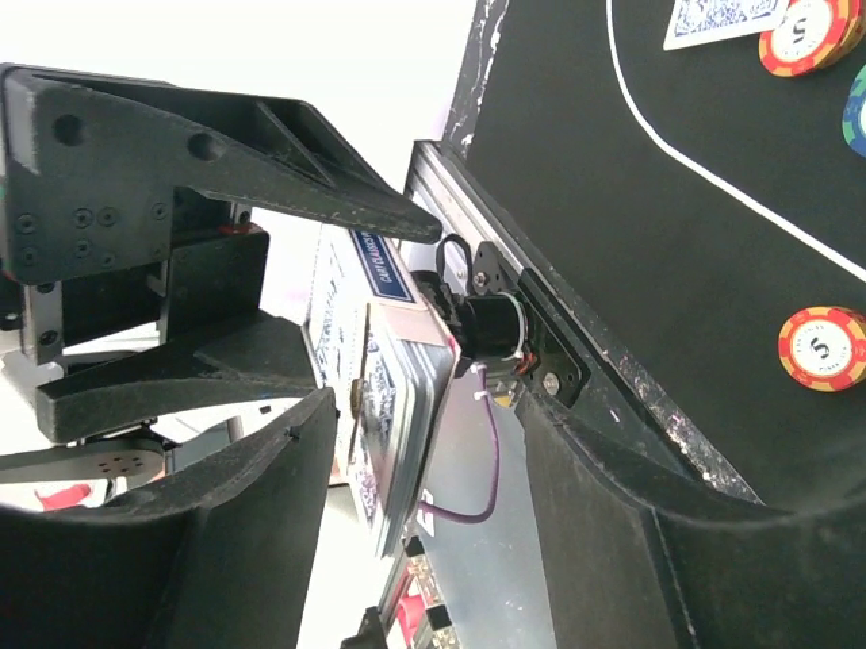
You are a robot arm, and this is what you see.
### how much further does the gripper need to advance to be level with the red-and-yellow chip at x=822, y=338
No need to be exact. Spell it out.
Eight centimetres.

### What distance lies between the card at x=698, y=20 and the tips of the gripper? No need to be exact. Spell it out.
Thirty centimetres.

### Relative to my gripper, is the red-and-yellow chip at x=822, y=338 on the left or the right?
Right.

